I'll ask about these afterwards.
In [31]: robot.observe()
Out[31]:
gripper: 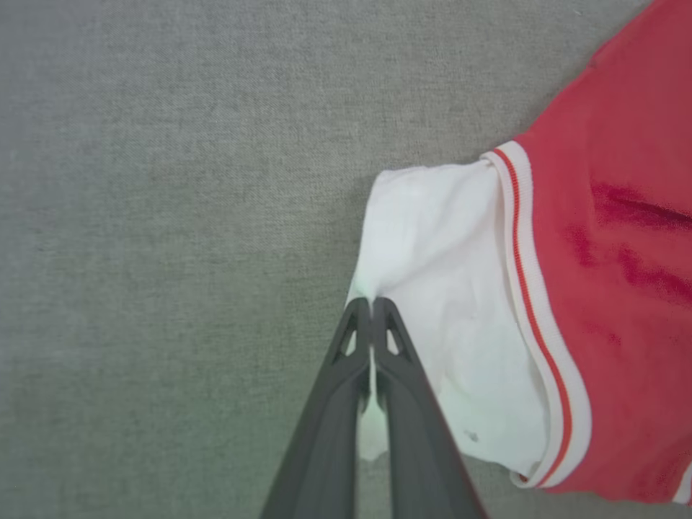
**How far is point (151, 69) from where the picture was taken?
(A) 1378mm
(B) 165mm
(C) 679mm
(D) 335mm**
(B)

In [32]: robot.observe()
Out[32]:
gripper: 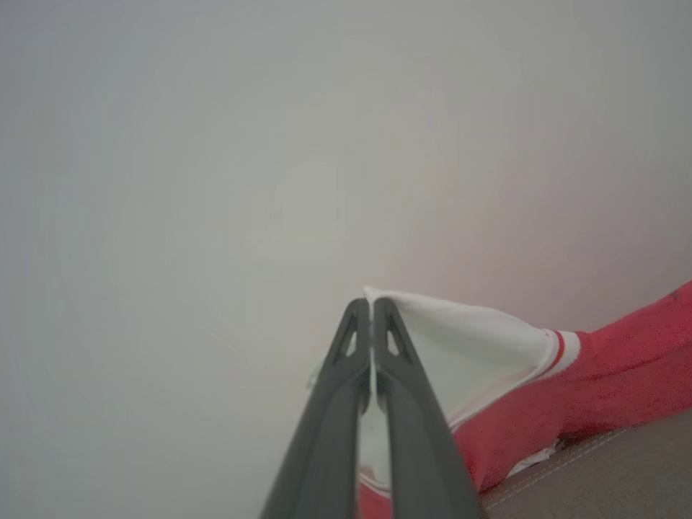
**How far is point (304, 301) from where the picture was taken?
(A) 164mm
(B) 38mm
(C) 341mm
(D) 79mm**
(C)

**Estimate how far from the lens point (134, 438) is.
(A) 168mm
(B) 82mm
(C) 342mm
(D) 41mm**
(C)

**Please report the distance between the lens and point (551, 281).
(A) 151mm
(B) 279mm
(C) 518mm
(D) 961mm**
(B)

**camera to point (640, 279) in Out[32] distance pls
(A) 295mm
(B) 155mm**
(A)

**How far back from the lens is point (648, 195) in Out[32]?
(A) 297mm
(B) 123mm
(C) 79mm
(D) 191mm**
(A)

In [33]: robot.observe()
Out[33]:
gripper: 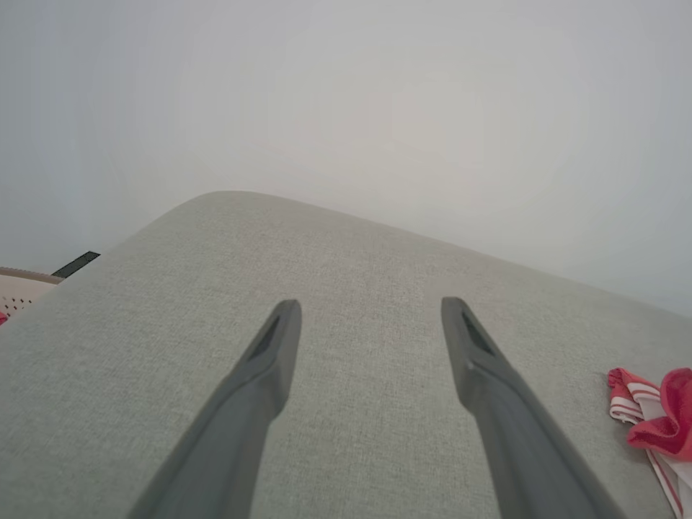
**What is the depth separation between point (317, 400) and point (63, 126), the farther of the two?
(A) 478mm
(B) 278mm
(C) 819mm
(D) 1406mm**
(A)

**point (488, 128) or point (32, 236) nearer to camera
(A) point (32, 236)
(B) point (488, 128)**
(B)

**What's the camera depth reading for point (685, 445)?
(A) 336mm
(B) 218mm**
(B)

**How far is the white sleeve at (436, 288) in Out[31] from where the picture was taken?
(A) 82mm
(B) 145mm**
(B)

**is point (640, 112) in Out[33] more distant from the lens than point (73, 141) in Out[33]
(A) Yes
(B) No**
(B)

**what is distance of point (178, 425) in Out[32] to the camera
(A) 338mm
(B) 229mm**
(A)

